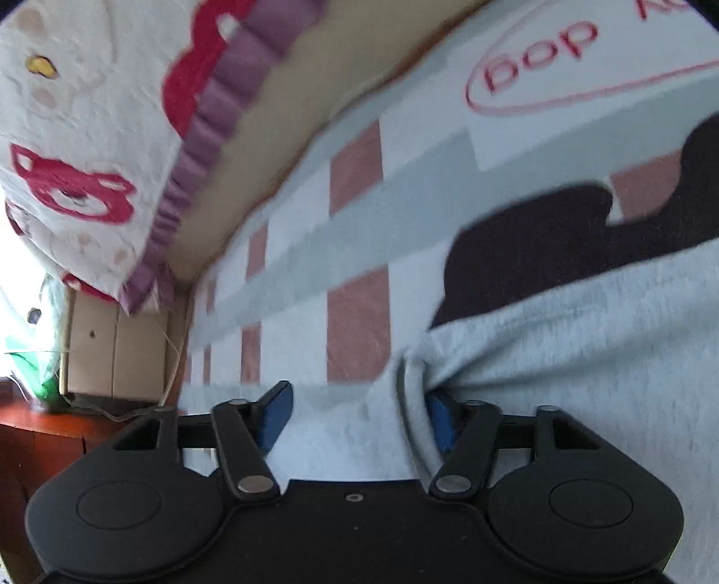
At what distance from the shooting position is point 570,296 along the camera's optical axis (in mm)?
108

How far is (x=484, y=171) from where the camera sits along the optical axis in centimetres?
15.8

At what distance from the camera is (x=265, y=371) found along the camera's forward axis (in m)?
0.340

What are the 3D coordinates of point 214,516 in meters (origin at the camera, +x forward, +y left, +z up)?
(0.045, 0.023, -0.035)

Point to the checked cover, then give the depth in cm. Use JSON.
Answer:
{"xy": [360, 315], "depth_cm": 22.8}

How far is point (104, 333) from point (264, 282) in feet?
2.172

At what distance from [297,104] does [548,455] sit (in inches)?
12.40

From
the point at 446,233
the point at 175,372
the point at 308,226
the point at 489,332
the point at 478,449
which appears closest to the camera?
the point at 478,449

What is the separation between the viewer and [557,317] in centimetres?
10.9

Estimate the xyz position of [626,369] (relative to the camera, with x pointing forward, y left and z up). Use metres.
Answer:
(0.089, -0.097, -0.022)

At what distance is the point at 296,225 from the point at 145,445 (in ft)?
0.934

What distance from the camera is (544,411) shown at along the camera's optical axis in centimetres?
8.3

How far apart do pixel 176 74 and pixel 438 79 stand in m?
0.216

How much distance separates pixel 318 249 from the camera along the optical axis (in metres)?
0.286

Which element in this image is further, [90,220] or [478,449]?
[90,220]

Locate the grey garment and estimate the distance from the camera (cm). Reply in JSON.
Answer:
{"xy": [562, 360], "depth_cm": 10.3}

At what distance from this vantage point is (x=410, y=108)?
0.719 ft

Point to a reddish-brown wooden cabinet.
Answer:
(36, 440)

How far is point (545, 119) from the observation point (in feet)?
0.417

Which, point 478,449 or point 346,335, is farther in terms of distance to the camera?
point 346,335

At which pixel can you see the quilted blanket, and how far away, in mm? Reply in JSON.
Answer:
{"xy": [90, 135], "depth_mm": 250}
